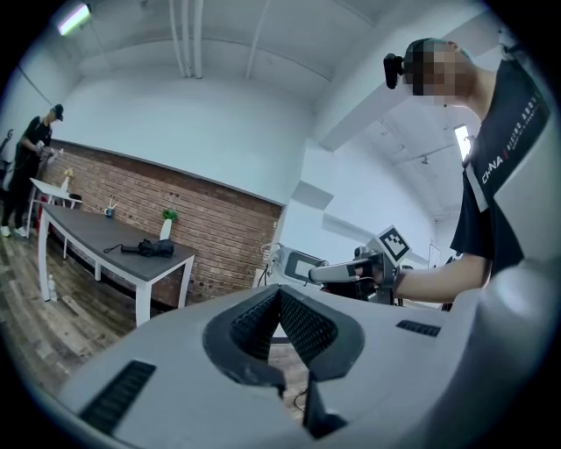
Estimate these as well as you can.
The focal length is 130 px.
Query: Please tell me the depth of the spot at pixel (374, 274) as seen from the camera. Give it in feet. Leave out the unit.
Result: 0.6
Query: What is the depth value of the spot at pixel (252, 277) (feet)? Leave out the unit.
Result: 4.3
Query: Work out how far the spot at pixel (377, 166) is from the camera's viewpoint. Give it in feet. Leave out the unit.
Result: 6.5
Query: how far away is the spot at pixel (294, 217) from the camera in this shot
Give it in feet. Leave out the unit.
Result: 4.2
